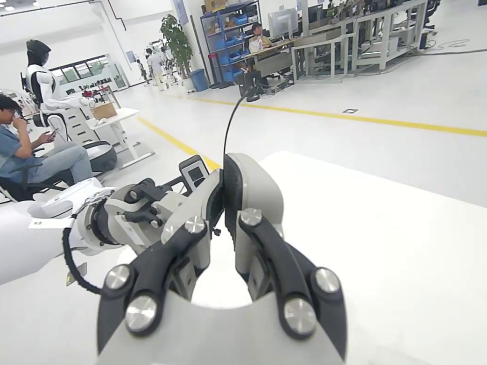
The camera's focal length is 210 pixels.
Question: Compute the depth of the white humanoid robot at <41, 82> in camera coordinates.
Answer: Approx. 2.083 meters

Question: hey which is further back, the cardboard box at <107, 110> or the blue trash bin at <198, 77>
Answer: The blue trash bin

